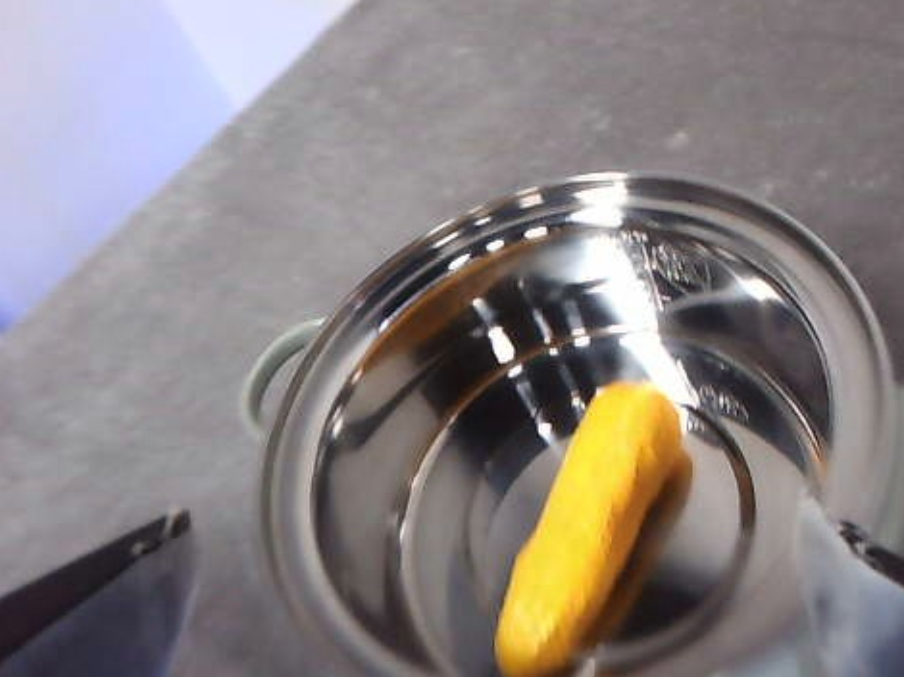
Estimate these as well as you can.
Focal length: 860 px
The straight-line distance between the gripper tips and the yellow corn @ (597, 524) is 21.9 cm.
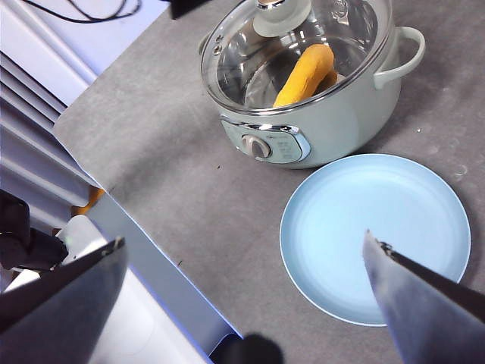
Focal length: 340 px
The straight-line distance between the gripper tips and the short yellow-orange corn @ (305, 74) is 36.9 cm.
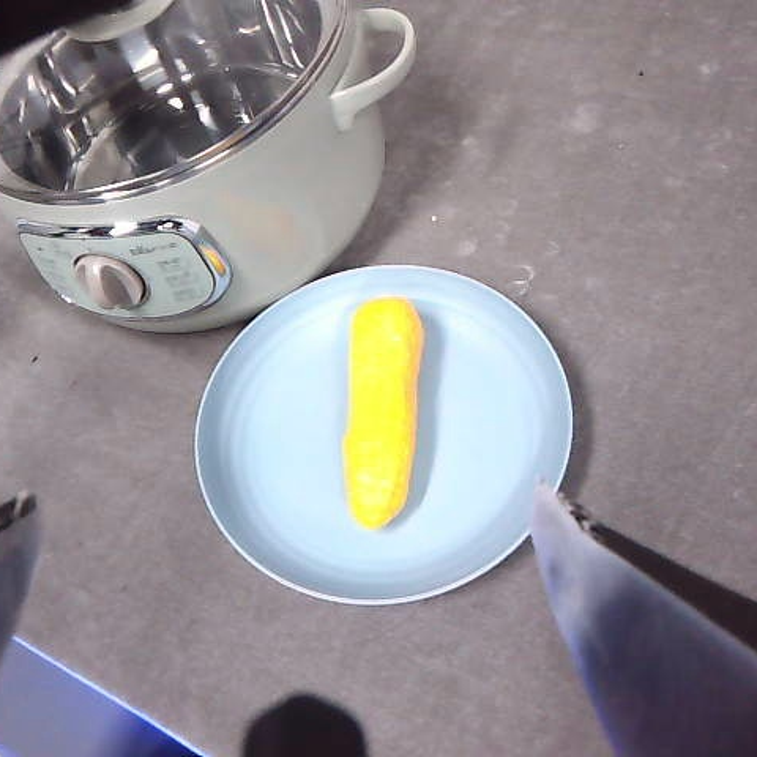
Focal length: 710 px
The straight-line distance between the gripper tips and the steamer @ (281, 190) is 27.8 cm.
